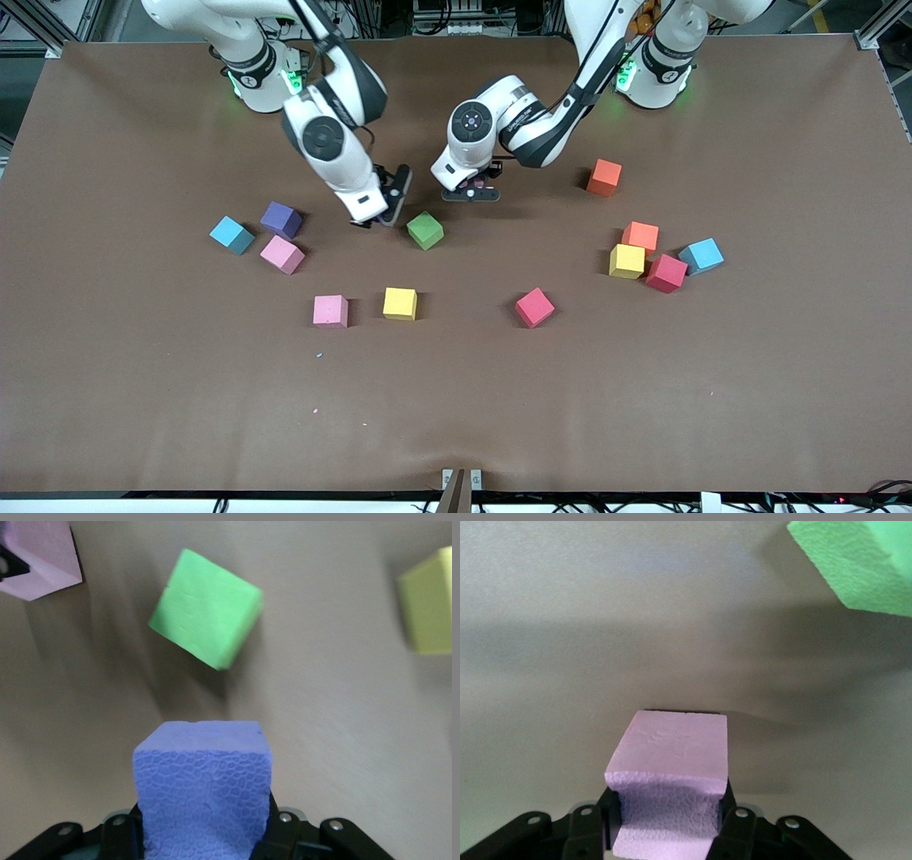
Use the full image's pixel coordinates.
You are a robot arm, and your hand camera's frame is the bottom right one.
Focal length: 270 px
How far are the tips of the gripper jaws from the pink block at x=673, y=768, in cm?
4.6 cm
